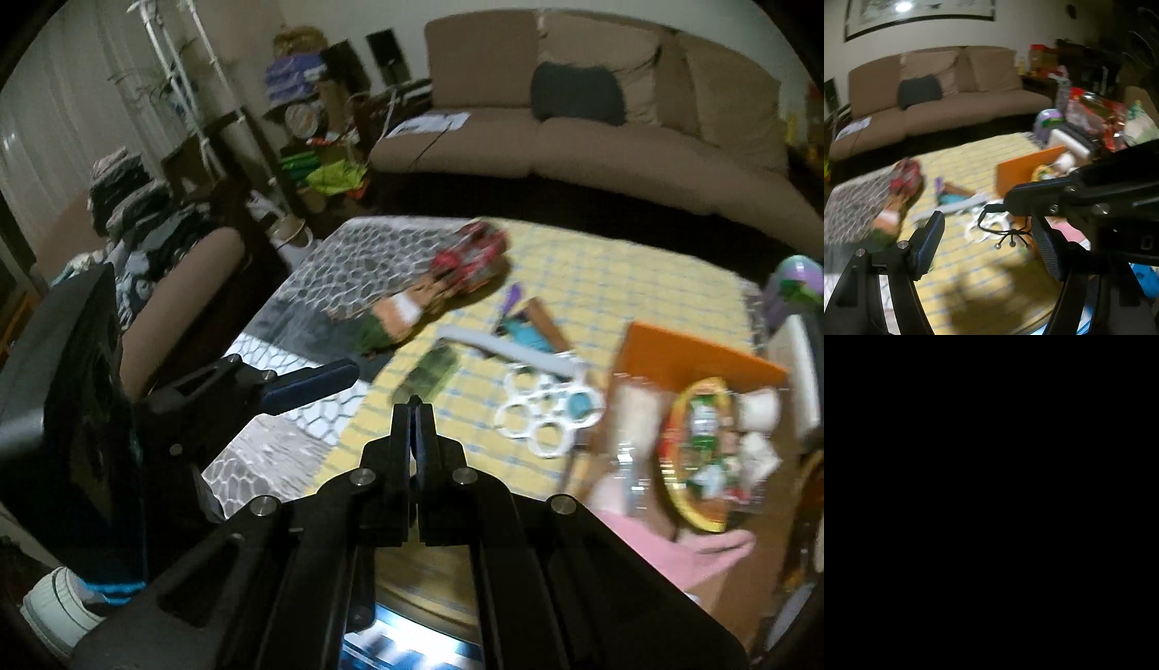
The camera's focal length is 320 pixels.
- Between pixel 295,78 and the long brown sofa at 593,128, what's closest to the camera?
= long brown sofa at 593,128
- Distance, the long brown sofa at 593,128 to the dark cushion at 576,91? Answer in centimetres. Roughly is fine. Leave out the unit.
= 21
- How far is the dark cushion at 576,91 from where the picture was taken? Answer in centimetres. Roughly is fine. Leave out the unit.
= 81
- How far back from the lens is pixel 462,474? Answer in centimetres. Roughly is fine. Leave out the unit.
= 8
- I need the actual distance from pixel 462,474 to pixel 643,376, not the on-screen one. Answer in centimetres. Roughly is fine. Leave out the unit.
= 33
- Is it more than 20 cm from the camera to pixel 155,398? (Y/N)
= N.
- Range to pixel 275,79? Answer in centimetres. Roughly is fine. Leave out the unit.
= 133
